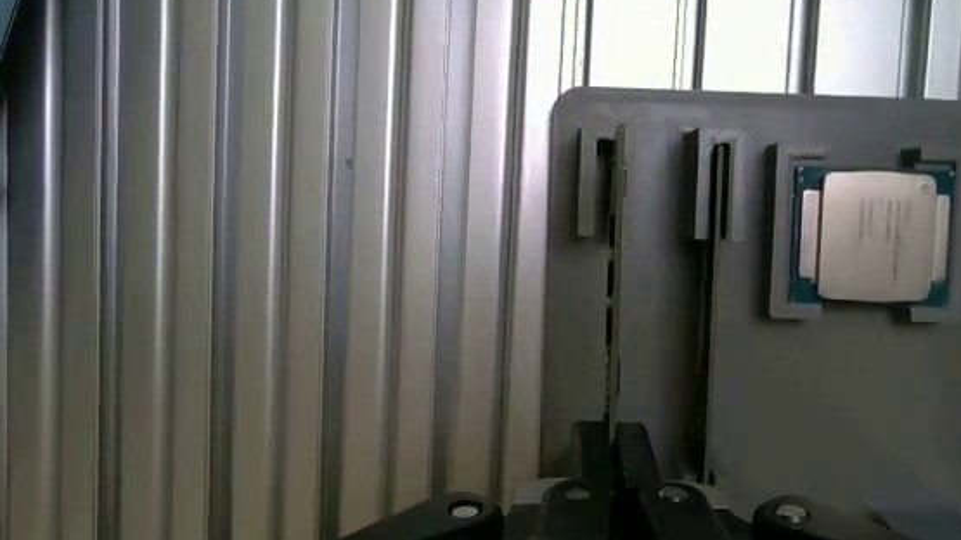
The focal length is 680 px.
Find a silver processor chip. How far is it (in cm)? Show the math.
Pixel: (878, 251)
Opposite edges: (880, 172), (880, 302)
Size in the image = 302 - 172 = 130 px
True size ≈ 4.2 cm
Distance from the camera = focal length * true size / size in the image = 680 * 4.2 / 130 = 22.0 cm
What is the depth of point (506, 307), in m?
0.241
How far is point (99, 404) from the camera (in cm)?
24.1
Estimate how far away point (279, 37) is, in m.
0.236
